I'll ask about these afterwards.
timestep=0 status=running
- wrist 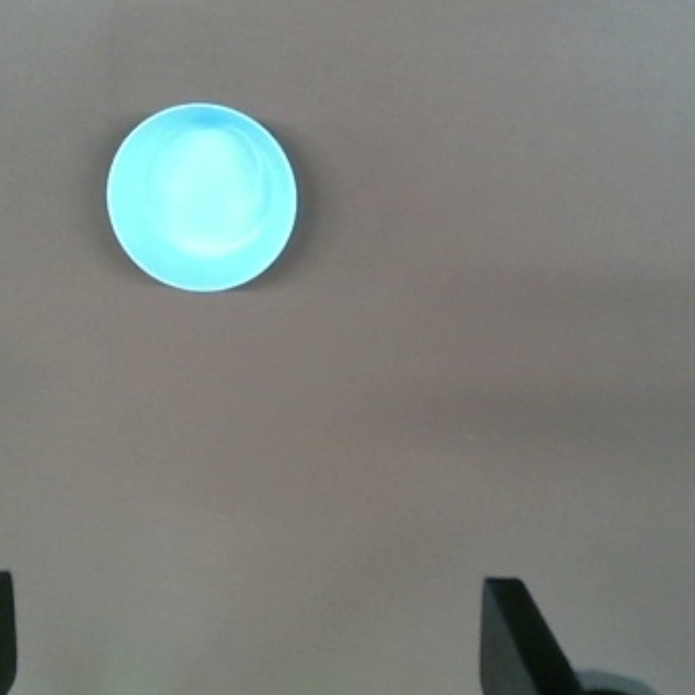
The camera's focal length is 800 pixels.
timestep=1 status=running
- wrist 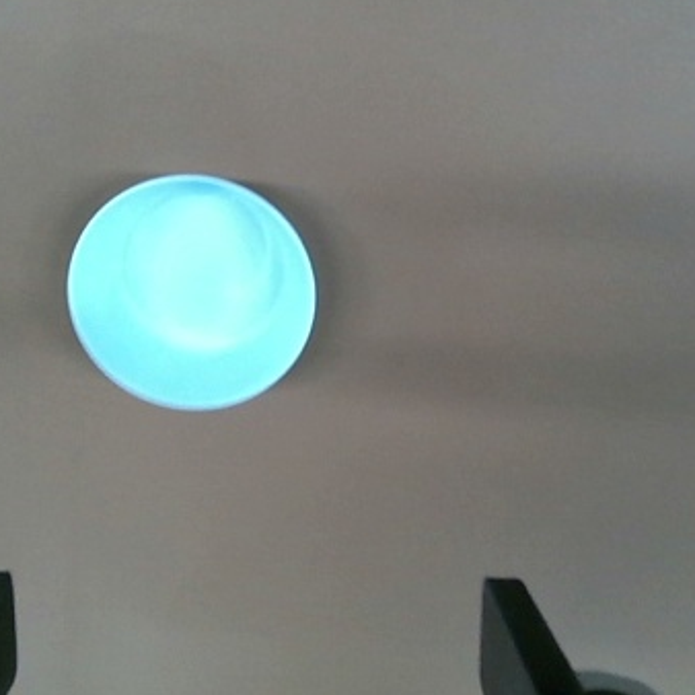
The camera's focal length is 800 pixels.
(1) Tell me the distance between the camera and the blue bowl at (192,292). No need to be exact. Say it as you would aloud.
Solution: Forty-three centimetres
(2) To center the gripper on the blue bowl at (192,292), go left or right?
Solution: Left
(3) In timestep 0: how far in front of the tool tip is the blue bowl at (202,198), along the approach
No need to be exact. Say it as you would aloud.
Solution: Thirty-nine centimetres
